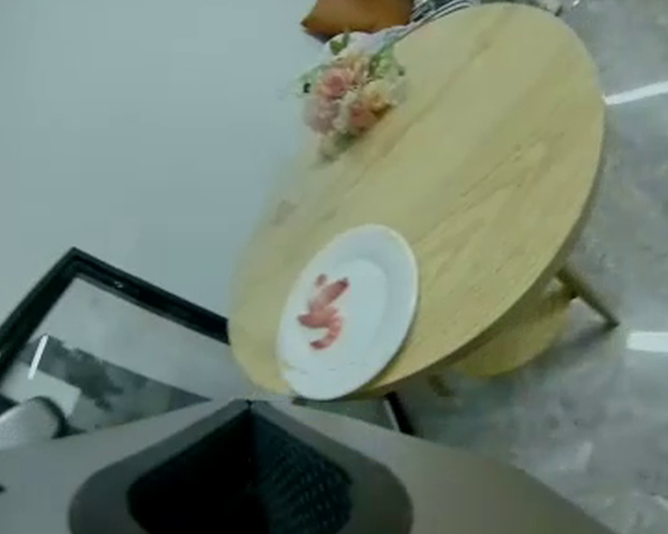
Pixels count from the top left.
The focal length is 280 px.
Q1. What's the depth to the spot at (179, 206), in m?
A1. Approximately 0.875 metres

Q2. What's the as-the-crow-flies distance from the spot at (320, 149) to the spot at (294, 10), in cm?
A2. Approximately 136.8 centimetres

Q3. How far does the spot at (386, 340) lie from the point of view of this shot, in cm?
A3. Approximately 18.6 centimetres

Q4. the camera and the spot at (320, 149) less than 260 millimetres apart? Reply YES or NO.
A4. NO

